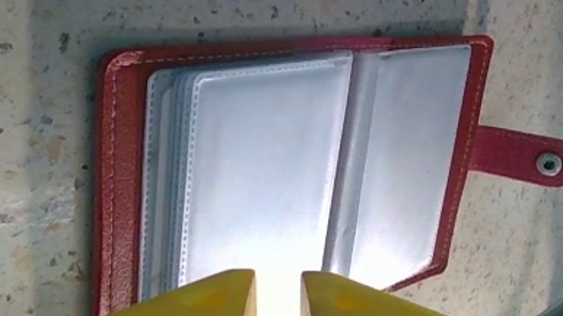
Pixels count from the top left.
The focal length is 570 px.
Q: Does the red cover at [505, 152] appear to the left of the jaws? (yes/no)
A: No
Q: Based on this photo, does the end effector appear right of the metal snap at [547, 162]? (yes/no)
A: No
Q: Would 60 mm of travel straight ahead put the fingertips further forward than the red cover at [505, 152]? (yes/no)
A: No
